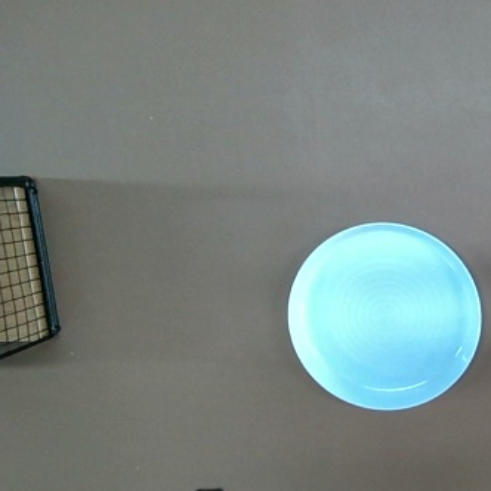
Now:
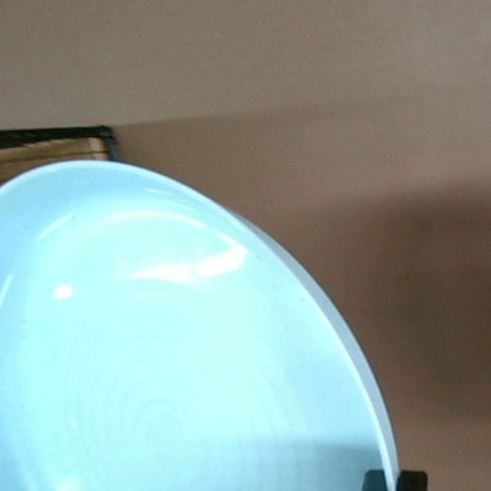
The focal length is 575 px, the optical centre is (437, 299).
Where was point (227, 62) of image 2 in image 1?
[155, 142]
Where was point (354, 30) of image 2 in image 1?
[270, 134]
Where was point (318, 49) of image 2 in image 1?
[238, 144]
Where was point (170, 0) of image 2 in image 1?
[112, 84]
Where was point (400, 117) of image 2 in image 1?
[300, 206]
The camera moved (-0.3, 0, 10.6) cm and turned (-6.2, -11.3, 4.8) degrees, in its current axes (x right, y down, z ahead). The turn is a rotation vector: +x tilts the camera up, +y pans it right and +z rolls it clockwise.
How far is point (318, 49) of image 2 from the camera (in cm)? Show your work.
In image 1: (238, 144)
Lens distortion: small
Corrected for the turn = (238, 144) rotated by (6.2, 11.3, -4.8) degrees = (339, 97)
Disparity in y = 97 - 49 = 48 px
Pixels from centre = 97 - 299 = -202 px
Depth = (focal length × move down - pixels from centre × move ahead) / disparity = (575 × 0 - (-202) × 10.6) / 48 = (0 - (-2141.2)) / 48 = 2141.2 / 48 = 44.6 cm
